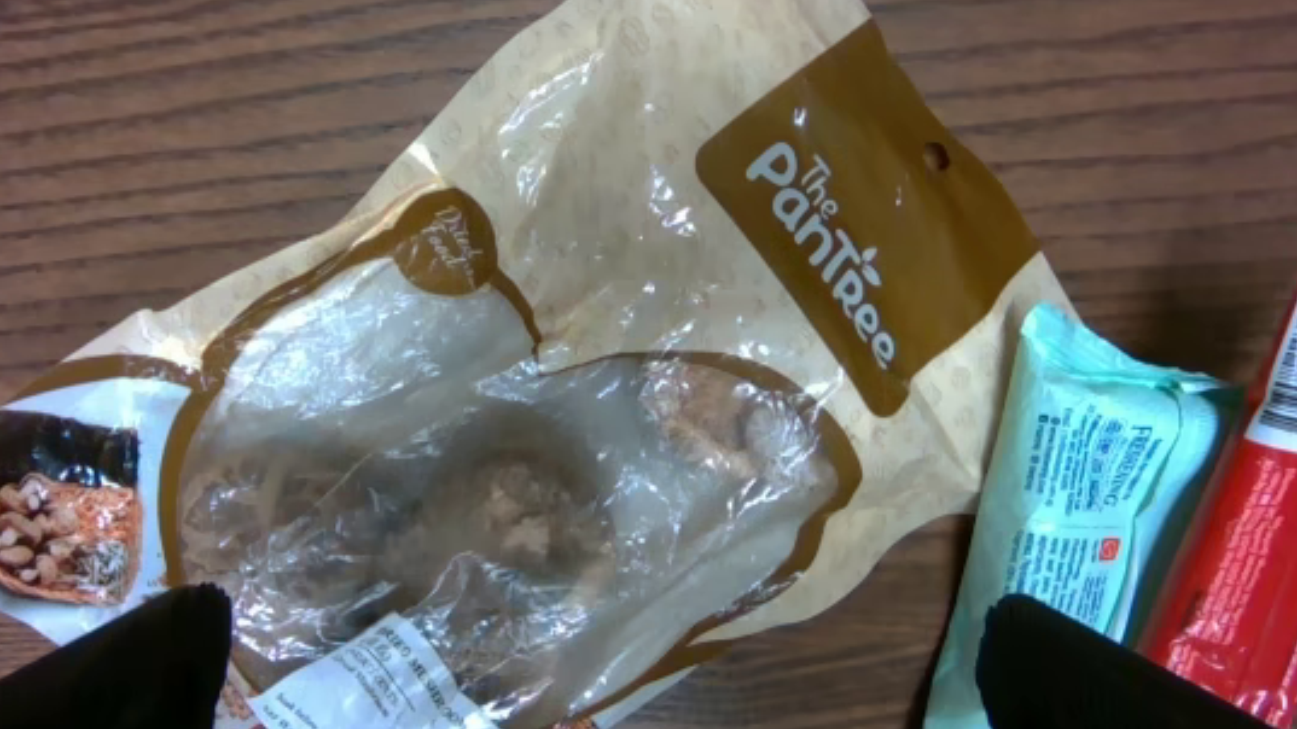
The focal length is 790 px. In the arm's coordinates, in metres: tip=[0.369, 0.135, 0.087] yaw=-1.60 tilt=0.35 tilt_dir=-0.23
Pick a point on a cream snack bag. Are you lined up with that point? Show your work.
Cream snack bag: pixel (537, 435)
Spot straight below the gripper: (585, 481)
Gap right in the picture ≈ -0.010 m
Gap up in the picture ≈ 0.010 m
Picture right, in the arm's axes = (cos(yaw), sin(yaw)) = (cos(-1.60), sin(-1.60)) = (-0.029, -1.000)
Picture up, in the arm's axes = (-sin(yaw), cos(yaw)) = (1.000, -0.029)
Move = gap right × picture right + gap up × picture up = -0.010 × (-0.029, -1.000) + 0.010 × (1.000, -0.029) = (0.010, 0.010) m
Goal = tip + move = (0.369, 0.135) + (0.010, 0.010) = (0.379, 0.145) m
Length of the move = √(0.010² + 0.010²) = 0.014 m
Lined up (within 0.02 m)? 0.014 < 0.02, so yes
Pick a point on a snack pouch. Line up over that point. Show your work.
Snack pouch: pixel (1107, 447)
Spot straight below the gripper: (585, 481)
Gap right in the picture ≈ 0.110 m
Gap up in the picture ≈ 0.007 m
Picture right, in the arm's axes = (cos(yaw), sin(yaw)) = (cos(-1.60), sin(-1.60)) = (-0.029, -1.000)
Picture up, in the arm's axes = (-sin(yaw), cos(yaw)) = (1.000, -0.029)
Move = gap right × picture right + gap up × picture up = 0.110 × (-0.029, -1.000) + 0.007 × (1.000, -0.029) = (0.004, -0.110) m
Goal = tip + move = (0.369, 0.135) + (0.004, -0.110) = (0.373, 0.025) m
Length of the move = √(0.004² + (-0.110)²) = 0.110 m
Lined up before the move (within 0.02 m)? 0.110 ≥ 0.02, so no
